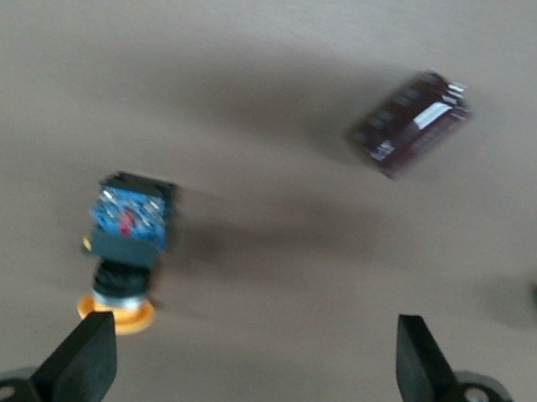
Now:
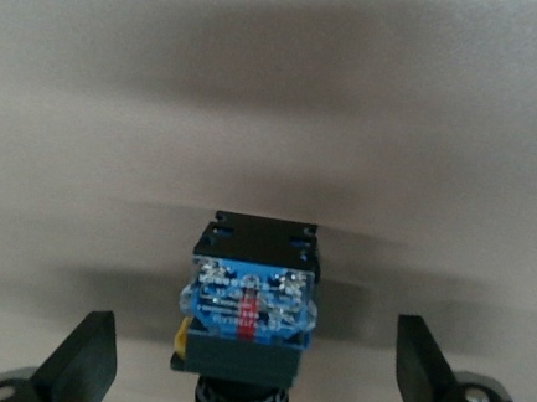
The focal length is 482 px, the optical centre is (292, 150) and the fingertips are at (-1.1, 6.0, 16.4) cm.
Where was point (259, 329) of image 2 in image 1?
[132, 231]
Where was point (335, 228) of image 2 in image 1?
[188, 187]
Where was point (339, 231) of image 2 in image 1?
[190, 189]
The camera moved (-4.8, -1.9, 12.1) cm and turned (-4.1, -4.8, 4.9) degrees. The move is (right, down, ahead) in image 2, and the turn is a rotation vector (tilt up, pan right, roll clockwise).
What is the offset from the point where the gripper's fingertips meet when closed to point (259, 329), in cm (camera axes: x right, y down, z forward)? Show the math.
In image 1: (132, 231)
Lens distortion: small
With the camera's turn undone = (132, 231) rotated by (4.1, 4.8, -4.9) degrees = (183, 206)
Parallax in y = 206 − 329 = -123 px
Pixels from centre = 206 − 150 = 56 px
Depth = (focal length × move down − pixels from centre × move ahead) ÷ parallax = (482 × (-1.9) − 56 × 12.1) ÷ (-123) = (-915.8 − 677.6) ÷ (-123) = -1593.4 ÷ (-123) = 13.0 cm
Right of the camera = (x − centre x) × depth ÷ focal length = (259 − 292) × 13.0 ÷ 482 = -0.9 cm
Down from the camera = (y − centre y) × depth ÷ focal length = (329 − 150) × 13.0 ÷ 482 = 4.8 cm
Offset = (right, down, depth) − fingertips = (-0.9, 4.8, 13.0) − (-1.1, 6.0, 16.4) = (0.2, -1.2, -3.4) cm
Would closing now pinch that exact spot? maybe
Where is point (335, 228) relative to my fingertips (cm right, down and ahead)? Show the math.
In image 1: (188, 187)
Lens distortion: small
With the camera's turn undone = (188, 187) rotated by (4.1, 4.8, -4.9) degrees = (232, 159)
Parallax in x = 232 − 335 = -103 px
Pixels from centre = 232 − 292 = -60 px
Depth = (focal length × move right − pixels from centre × move ahead) ÷ parallax = (482 × (-4.8) − (-60) × 12.1) ÷ (-103) = (-2313.6 − (-726)) ÷ (-103) = -1587.6 ÷ (-103) = 15.4 cm
Right of the camera = (x − centre x) × depth ÷ focal length = (335 − 292) × 15.4 ÷ 482 = 1.4 cm
Down from the camera = (y − centre y) × depth ÷ focal length = (228 − 150) × 15.4 ÷ 482 = 2.5 cm
Offset = (right, down, depth) − fingertips = (1.4, 2.5, 15.4) − (-1.1, 6.0, 16.4) = (2.5, -3.5, -1.0) cm
Would closing now pinch that exact spot? no
